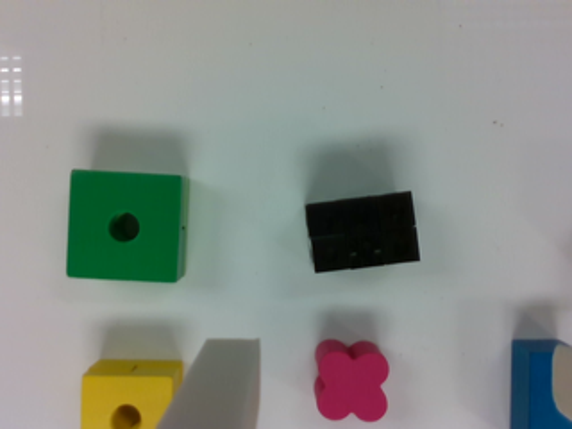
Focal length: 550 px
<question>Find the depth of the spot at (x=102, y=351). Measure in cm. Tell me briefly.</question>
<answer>The camera is separated from the spot at (x=102, y=351) by 33 cm.</answer>
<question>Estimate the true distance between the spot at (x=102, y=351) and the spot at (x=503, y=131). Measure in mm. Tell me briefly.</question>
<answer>The spot at (x=102, y=351) and the spot at (x=503, y=131) are 276 mm apart.</answer>
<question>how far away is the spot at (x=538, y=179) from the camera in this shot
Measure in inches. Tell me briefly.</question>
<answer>The spot at (x=538, y=179) has a depth from the camera of 13 in.</answer>
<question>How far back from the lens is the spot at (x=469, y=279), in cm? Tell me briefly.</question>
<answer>In this image, the depth of the spot at (x=469, y=279) is roughly 34 cm.</answer>
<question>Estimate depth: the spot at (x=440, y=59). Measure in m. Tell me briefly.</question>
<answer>The distance from the camera to the spot at (x=440, y=59) is 0.33 m.</answer>
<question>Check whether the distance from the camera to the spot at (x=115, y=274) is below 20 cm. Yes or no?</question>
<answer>no</answer>
